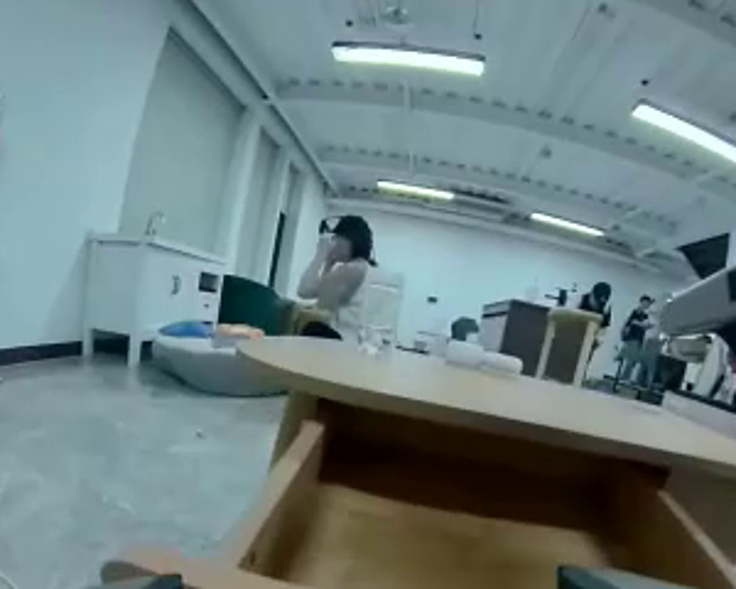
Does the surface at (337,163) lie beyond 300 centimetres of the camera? Yes.
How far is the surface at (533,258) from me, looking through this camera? Approximately 557 centimetres.
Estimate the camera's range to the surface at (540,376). 145 centimetres, roughly.
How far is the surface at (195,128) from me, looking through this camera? Somewhere near 344 centimetres.
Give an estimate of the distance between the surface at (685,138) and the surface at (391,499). They're about 451 centimetres apart.
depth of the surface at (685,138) It's about 304 centimetres away.
